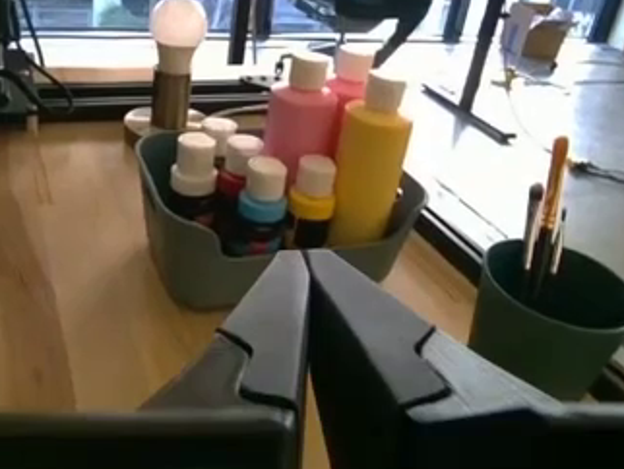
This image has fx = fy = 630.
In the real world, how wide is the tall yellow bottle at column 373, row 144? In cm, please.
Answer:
4.7cm
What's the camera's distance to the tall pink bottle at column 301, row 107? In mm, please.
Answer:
443mm
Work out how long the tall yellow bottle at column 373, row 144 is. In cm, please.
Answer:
12.5cm
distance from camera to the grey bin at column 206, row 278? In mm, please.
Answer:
418mm
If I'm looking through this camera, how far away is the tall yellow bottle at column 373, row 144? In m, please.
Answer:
0.432m
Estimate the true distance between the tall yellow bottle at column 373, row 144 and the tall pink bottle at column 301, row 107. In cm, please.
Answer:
5.6cm
